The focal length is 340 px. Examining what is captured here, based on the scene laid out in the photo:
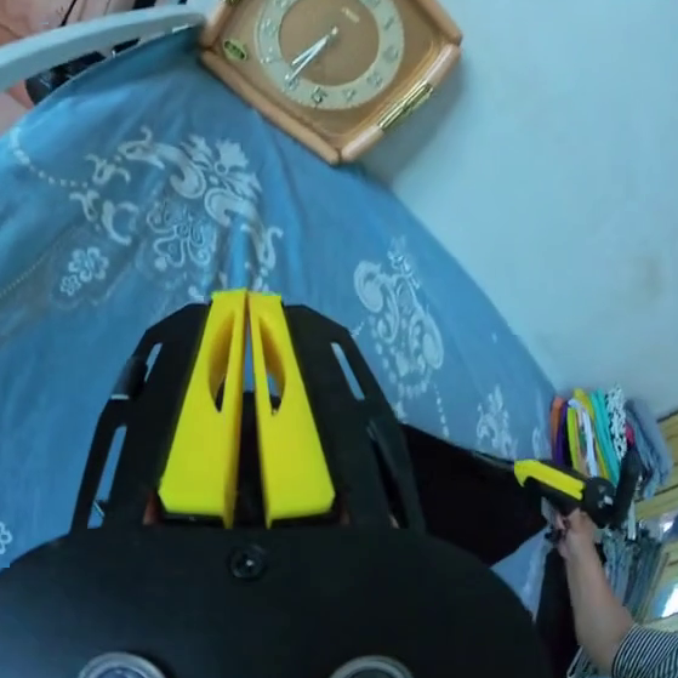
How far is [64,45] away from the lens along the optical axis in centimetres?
25.7

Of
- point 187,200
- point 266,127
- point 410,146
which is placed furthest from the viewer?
point 410,146

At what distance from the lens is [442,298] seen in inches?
40.75

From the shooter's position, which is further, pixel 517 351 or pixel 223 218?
pixel 517 351

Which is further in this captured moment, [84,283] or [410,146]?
[410,146]

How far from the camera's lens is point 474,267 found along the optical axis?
1334mm

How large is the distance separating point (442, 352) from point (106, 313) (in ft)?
2.648

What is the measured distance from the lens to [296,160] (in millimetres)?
757

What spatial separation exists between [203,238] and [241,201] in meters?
0.135

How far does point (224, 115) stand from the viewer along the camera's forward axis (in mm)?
635

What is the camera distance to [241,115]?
26.65 inches

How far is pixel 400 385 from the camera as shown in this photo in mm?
746

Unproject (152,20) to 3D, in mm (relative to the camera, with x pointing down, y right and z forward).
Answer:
(-623, -319, 403)

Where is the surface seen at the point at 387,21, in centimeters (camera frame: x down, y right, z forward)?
(-78.5, 18.4, 64.1)

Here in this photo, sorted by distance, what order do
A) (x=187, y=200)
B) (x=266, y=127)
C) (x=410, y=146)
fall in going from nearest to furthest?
(x=187, y=200) < (x=266, y=127) < (x=410, y=146)

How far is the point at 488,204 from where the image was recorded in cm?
111.5

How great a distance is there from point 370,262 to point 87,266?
0.622m

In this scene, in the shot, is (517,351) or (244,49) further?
(517,351)

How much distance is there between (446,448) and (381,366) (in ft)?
0.849

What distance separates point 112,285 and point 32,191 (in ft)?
0.607

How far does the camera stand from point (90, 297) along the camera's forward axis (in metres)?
0.342

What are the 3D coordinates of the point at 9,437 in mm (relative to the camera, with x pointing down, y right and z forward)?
(116, -328, 233)

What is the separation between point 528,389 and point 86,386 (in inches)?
62.34
